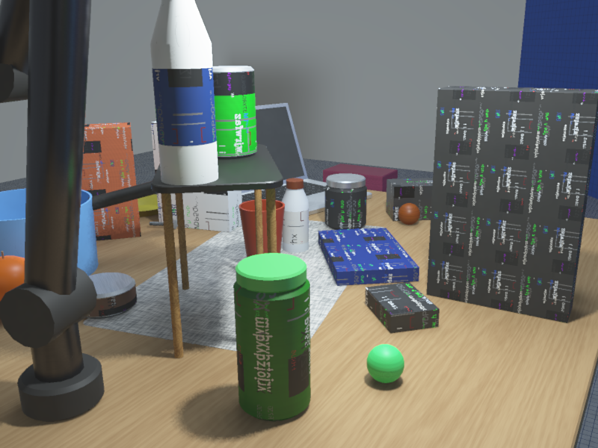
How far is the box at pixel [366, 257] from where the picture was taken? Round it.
About 92cm.
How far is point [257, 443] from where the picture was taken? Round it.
About 53cm.
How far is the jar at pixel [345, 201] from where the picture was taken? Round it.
About 110cm.
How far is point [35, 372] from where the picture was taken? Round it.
About 57cm.
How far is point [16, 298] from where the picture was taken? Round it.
About 53cm.
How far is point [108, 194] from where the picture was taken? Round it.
About 93cm.
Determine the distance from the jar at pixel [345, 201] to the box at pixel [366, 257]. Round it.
About 21cm.
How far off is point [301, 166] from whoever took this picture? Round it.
About 150cm.
